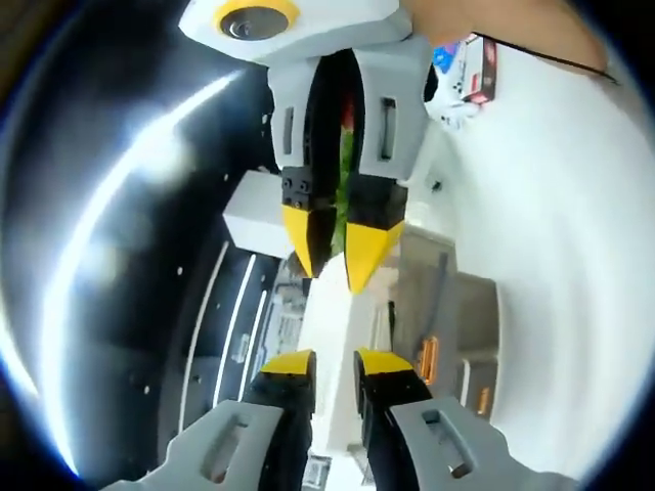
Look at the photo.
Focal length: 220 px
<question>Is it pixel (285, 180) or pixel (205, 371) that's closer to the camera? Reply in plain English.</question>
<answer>Between pixel (285, 180) and pixel (205, 371), the one more in the foreground is pixel (285, 180).</answer>
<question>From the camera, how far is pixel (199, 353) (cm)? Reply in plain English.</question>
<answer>In camera coordinates, pixel (199, 353) has a depth of 297.9cm.</answer>
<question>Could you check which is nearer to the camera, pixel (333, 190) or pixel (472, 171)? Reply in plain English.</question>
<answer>Weighing pixel (333, 190) against pixel (472, 171) for camera distance, the nearer is pixel (333, 190).</answer>
